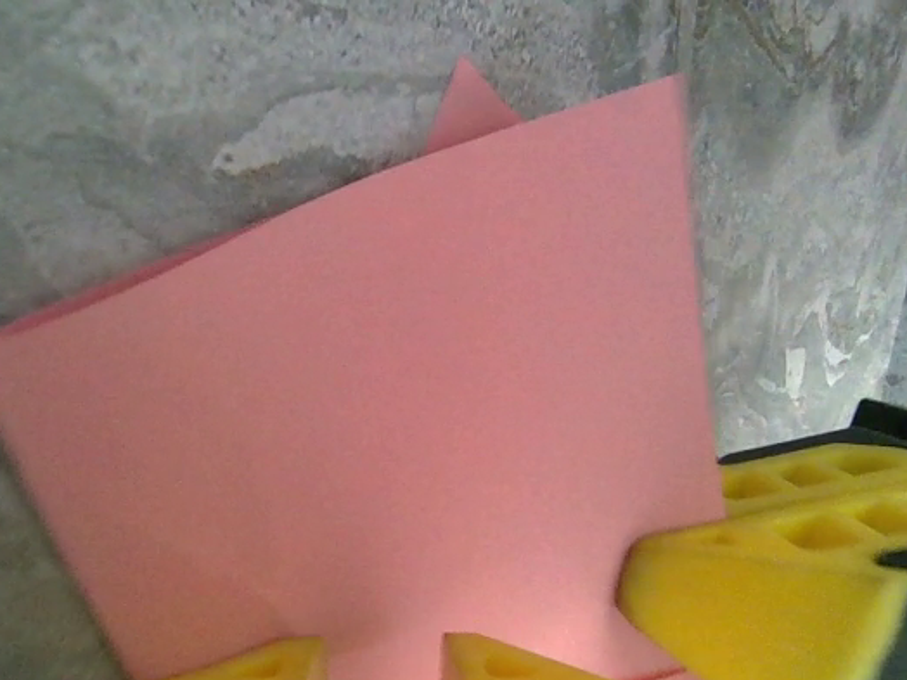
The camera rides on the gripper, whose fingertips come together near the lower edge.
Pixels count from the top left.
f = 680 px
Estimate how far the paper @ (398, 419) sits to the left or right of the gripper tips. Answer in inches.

Right: 0.1 inches.

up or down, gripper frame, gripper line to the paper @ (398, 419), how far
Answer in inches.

Up: 1.3 inches.

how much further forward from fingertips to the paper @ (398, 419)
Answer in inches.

0.5 inches.

